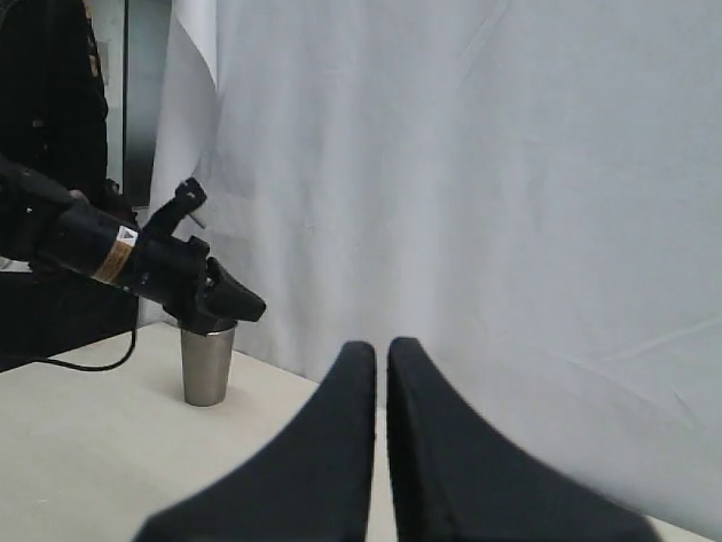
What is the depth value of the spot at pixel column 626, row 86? 26.5 inches
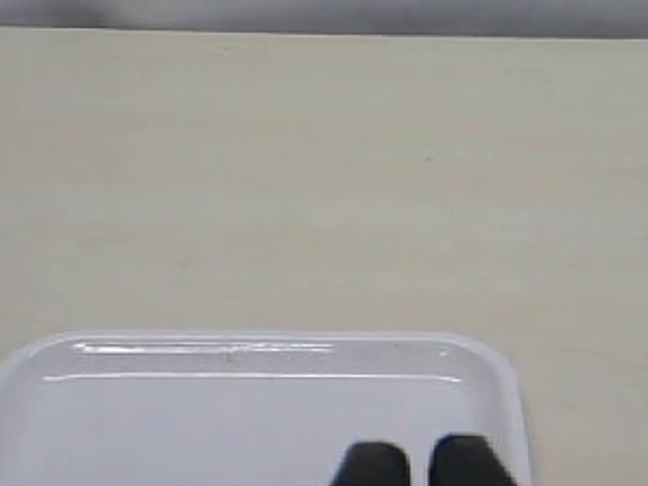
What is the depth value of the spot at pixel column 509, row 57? 26.8 inches
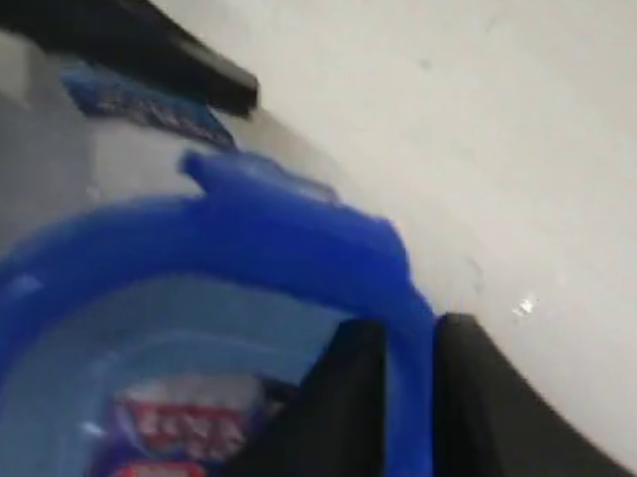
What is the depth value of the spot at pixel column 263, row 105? 11.4 inches
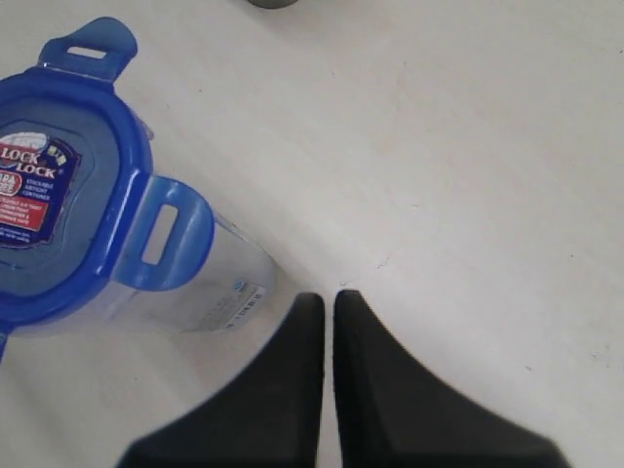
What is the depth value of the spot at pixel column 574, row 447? 10.2 inches
